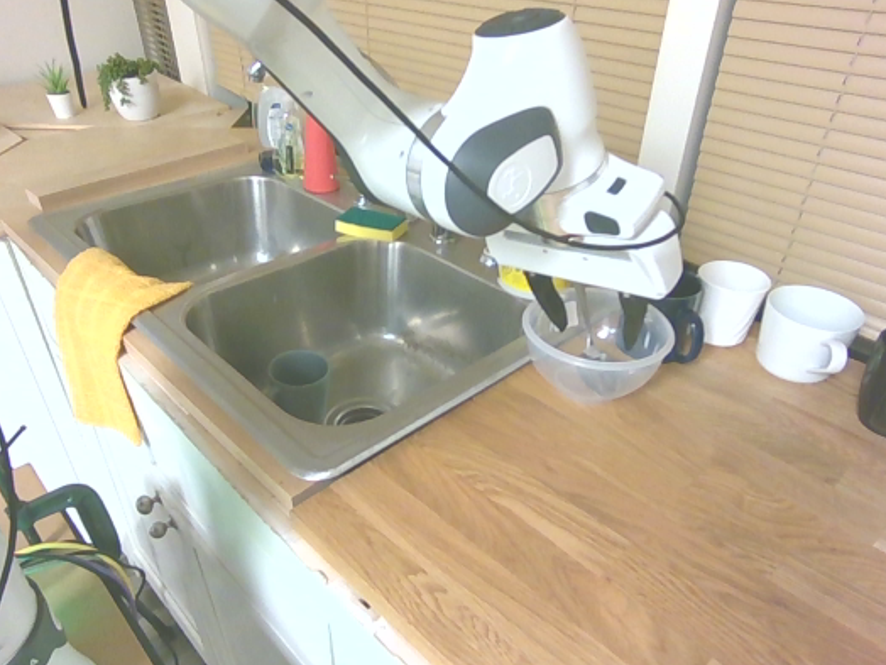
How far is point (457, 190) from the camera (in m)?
0.477
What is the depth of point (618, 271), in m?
0.601
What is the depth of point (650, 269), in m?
0.567
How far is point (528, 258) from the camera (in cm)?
67.1
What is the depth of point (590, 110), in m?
0.518
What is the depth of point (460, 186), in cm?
47.5
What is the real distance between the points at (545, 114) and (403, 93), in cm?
12.9
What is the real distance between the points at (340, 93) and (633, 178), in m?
0.252
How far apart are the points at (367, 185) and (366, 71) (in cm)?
9.0
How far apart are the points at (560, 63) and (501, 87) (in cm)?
4.9
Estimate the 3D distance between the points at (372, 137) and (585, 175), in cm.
17.8
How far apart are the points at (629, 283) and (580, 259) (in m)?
0.051
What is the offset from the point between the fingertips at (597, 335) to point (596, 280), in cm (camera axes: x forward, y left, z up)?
-9.6, 2.9, 4.8
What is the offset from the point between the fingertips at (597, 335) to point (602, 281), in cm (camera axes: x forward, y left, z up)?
-10.0, 2.4, 4.6
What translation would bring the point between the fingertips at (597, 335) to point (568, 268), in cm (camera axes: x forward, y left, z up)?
-8.3, 5.2, 6.1
